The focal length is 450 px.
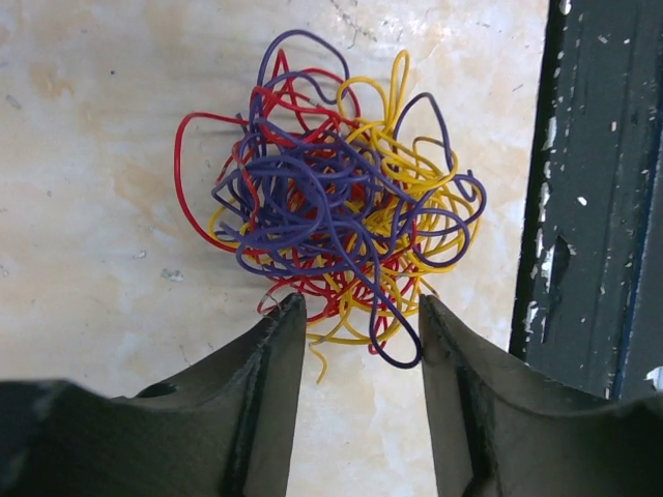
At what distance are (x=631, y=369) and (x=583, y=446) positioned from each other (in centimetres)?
25.4

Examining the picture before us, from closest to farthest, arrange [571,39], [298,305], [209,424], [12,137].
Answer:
1. [209,424]
2. [298,305]
3. [12,137]
4. [571,39]

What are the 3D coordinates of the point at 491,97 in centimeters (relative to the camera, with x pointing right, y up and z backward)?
(7.5, 7.1, -20.5)

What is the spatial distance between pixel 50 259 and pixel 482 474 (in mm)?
184

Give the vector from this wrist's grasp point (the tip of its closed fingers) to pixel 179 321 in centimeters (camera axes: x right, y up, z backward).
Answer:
(-7.5, -1.2, -4.9)

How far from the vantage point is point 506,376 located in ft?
0.260

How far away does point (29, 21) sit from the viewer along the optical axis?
170 mm

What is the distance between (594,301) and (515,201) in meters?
0.074

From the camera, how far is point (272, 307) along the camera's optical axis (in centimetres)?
20.4

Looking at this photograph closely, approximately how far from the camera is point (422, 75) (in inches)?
7.79

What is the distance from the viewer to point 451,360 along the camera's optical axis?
8.8 cm

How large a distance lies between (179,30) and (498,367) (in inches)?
6.72

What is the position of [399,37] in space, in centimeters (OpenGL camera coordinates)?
(3.0, 9.2, -19.3)

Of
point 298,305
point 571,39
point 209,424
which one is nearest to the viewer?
point 209,424

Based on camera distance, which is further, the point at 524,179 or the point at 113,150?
the point at 524,179

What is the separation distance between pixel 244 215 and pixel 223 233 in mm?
23

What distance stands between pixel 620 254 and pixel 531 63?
0.364ft

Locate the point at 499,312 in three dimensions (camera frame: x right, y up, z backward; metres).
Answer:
(0.087, -0.033, -0.225)

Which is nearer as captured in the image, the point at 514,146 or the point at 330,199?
the point at 330,199

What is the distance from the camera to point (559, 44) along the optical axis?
0.206 metres

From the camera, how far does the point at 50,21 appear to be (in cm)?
17.1

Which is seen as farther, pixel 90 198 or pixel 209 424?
pixel 90 198

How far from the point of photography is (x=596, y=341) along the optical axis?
235 millimetres

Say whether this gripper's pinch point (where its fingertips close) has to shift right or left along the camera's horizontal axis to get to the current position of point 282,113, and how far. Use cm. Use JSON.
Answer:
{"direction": "left", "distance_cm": 3.1}

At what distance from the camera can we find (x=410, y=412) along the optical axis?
226 millimetres

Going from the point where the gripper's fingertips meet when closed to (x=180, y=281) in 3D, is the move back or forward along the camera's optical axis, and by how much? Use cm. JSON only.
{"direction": "forward", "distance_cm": 4.6}

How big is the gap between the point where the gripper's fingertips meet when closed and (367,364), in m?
0.078
